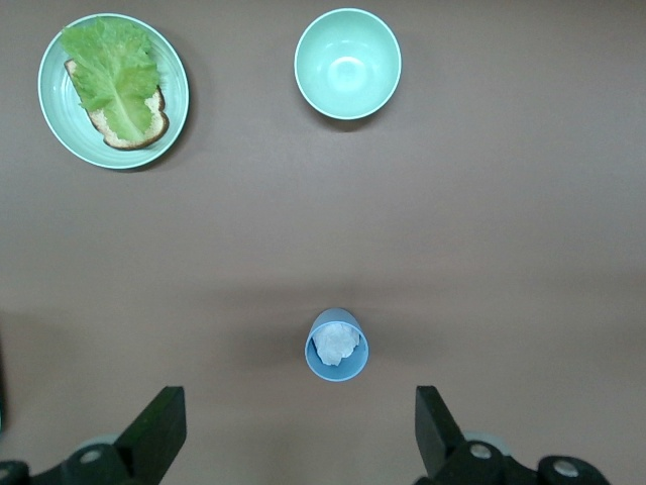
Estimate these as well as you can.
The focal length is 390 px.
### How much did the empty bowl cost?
I can't tell the bowl's price from a photo.

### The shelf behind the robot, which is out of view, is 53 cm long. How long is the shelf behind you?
The shelf behind me is 53 cm long.

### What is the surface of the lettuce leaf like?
The leaf looks wrinkled, with ruffled edges and a pale rib running along it.

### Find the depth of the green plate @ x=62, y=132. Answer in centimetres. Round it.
about 53 centimetres

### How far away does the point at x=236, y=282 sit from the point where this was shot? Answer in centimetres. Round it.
about 58 centimetres

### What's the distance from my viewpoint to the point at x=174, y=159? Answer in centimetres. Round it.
about 56 centimetres

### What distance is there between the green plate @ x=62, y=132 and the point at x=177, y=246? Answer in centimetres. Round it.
about 21 centimetres

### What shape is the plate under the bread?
Round

